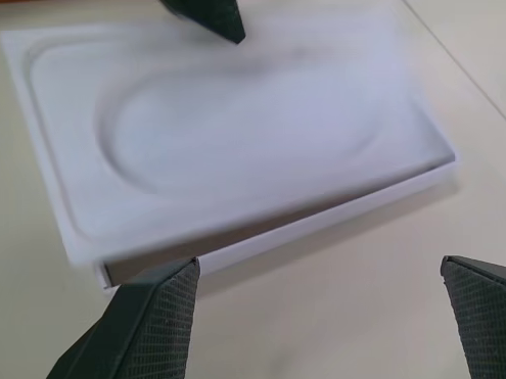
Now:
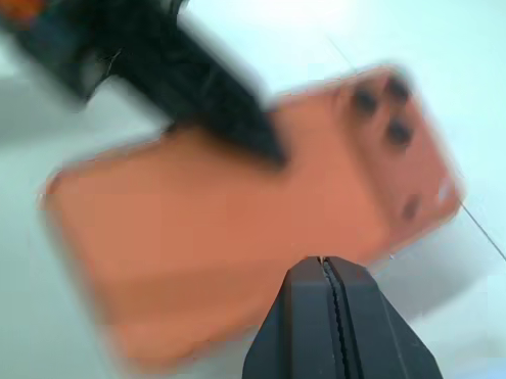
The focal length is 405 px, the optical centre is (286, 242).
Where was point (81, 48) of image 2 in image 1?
out of view
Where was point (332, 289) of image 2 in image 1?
on the gripper
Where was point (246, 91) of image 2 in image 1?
out of view
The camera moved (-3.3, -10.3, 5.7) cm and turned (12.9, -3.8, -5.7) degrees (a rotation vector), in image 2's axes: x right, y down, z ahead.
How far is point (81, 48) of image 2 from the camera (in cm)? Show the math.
In image 1: out of view, so can't triangulate
Estimated depth: about 13.5 cm
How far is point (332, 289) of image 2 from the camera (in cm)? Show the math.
In image 1: it moves with the camera, so can't triangulate
Estimated depth: about 7.6 cm
